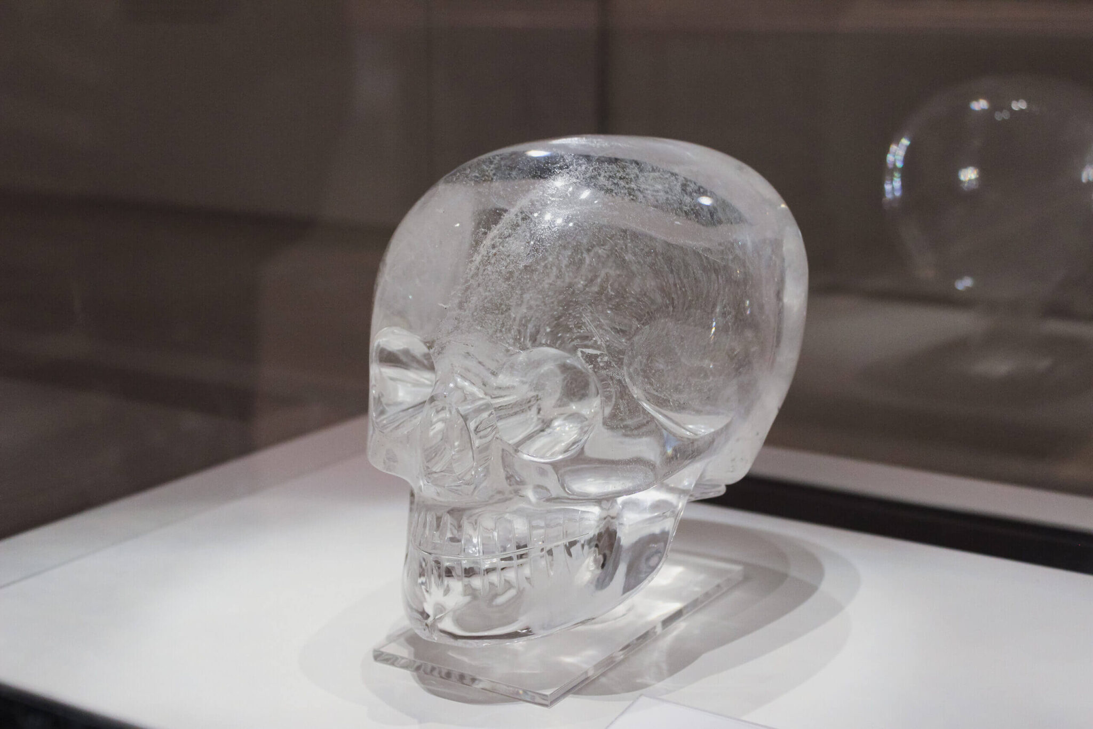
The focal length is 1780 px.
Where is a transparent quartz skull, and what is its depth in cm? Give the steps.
Location: (574, 369)
Edge pixels: (434, 640), (692, 145)
Apparent size = √((692 − 434)² + (640 − 145)²) = 558 px
Physical size ≈ 18.0 cm
Depth = focal length × physical size / apparent size = 1780 × 18.0 / 558 = 57.4 cm
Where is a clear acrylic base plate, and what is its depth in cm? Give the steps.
Location: (572, 645)
Edge pixels: (375, 658), (742, 576)
Apparent size = √((742 − 375)² + (658 − 576)²) = 376 px
Physical size ≈ 12.7 cm
Depth = focal length × physical size / apparent size = 1780 × 12.7 / 376 = 60.1 cm
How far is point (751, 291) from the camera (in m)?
0.588
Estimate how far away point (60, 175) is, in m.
0.721
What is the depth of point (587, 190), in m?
0.570
